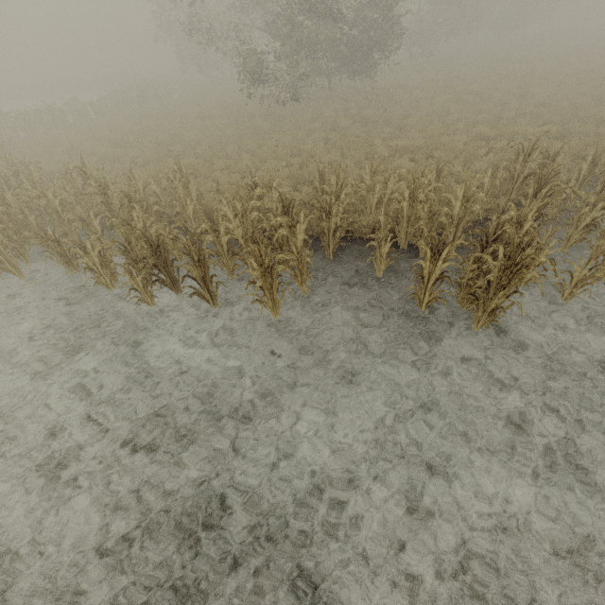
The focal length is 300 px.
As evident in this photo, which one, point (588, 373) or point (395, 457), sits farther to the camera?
point (588, 373)

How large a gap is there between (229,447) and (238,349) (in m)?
1.88

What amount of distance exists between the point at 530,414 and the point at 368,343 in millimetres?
2649

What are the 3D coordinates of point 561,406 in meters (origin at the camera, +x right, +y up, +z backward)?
(3.93, -1.57, -4.60)

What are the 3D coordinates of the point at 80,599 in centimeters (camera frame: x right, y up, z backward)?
(-255, -342, -348)

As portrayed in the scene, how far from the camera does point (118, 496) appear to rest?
13.9ft

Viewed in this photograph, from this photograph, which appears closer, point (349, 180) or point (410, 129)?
point (349, 180)

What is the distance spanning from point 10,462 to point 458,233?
30.9 feet

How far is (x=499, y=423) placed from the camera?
14.7ft

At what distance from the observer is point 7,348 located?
21.6 feet

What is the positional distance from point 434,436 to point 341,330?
7.97 ft

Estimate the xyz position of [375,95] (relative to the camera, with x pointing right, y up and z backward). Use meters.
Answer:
(4.87, 13.72, -20.09)

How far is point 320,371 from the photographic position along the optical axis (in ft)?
17.7

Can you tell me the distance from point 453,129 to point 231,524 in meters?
17.3

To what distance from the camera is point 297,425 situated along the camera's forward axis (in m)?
4.72

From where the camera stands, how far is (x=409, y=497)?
391 centimetres

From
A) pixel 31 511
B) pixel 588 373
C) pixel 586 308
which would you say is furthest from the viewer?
pixel 586 308

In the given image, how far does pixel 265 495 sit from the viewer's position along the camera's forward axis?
13.3ft

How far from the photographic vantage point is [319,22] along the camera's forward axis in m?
15.0

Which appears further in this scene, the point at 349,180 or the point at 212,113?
the point at 212,113

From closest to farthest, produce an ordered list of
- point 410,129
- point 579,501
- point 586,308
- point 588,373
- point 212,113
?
point 579,501 → point 588,373 → point 586,308 → point 410,129 → point 212,113

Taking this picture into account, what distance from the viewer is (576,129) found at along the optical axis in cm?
1163

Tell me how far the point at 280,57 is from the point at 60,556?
21848mm
